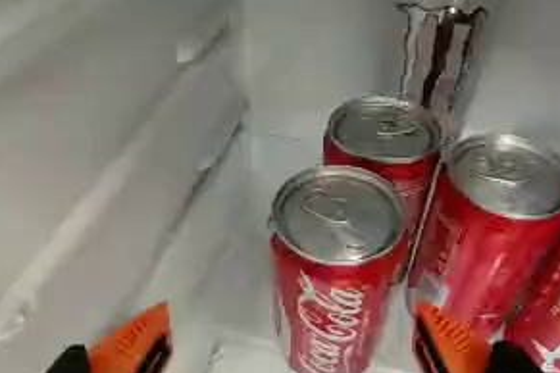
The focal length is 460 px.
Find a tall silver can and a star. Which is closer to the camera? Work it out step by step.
Tall silver can: at (447, 2), depth ≈ 24.6 cm
Star: at (559, 352), depth ≈ 20.8 cm
Comparison: 20.8 < 24.6
Answer: star
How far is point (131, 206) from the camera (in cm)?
25.8
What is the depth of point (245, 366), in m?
0.461
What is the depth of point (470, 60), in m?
0.270
